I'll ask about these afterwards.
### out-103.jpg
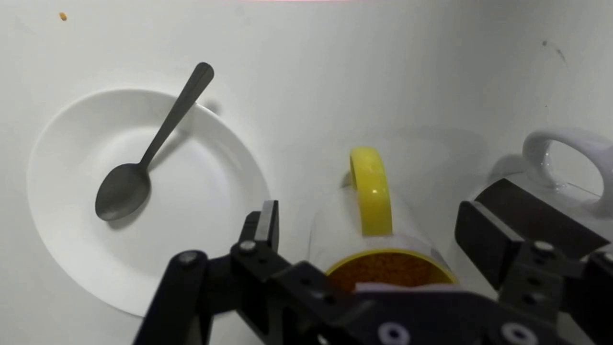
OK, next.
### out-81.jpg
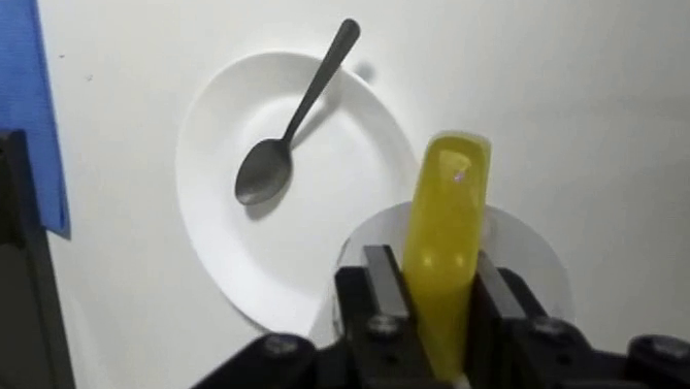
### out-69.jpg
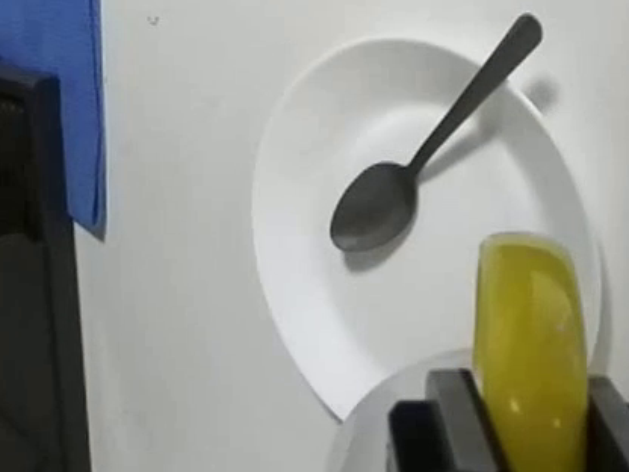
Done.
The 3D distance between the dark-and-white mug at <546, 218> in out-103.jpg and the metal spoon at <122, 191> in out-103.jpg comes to 27.2 cm.
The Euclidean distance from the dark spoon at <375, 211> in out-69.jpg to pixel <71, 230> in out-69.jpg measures 27.0 cm.
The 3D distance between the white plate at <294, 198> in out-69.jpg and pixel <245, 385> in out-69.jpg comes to 12.8 cm.
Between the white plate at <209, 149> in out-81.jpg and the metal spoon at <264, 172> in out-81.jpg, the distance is 5.0 cm.
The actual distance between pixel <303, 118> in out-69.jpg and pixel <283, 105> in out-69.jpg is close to 1.1 cm.
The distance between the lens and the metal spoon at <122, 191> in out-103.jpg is 24.0 cm.
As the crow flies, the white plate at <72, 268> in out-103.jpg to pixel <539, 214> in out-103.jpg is 33.3 cm.
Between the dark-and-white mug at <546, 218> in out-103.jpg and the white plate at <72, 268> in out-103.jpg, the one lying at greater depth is the white plate.
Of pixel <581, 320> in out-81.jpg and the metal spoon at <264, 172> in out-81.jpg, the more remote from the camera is the metal spoon at <264, 172> in out-81.jpg.
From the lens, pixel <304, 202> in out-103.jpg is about 25.2 cm away.
